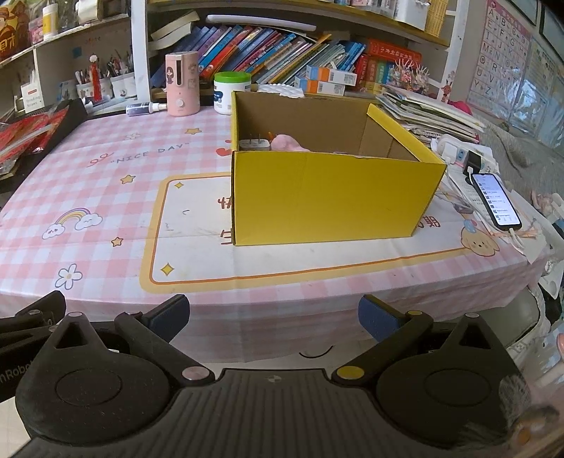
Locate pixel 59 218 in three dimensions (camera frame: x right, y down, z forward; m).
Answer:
(-0.318, -0.022, 0.299)

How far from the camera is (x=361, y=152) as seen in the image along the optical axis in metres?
0.435

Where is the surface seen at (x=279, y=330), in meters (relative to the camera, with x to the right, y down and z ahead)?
(0.009, 0.108, 0.280)

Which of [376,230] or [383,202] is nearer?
[383,202]

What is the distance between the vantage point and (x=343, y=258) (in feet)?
0.964

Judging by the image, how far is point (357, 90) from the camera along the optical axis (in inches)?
29.02

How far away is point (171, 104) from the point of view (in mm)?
562

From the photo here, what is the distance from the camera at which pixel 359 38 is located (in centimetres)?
66.9

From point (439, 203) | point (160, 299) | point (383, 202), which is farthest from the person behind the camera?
point (439, 203)

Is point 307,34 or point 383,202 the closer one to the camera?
point 383,202

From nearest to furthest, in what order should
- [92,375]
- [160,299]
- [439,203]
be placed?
[92,375]
[160,299]
[439,203]

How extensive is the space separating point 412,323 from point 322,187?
177mm

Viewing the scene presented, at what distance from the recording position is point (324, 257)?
0.960ft

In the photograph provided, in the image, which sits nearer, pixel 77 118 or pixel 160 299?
pixel 160 299

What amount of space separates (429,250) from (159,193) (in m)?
0.391

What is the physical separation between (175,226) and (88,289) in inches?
5.17

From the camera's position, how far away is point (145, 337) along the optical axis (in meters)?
0.070

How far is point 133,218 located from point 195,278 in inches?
5.26

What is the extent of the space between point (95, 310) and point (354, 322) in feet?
0.985

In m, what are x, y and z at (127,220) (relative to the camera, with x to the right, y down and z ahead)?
(-0.189, -0.018, 0.310)

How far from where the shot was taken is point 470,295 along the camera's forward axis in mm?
338

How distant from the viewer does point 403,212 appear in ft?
0.941

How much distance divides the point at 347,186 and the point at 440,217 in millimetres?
247
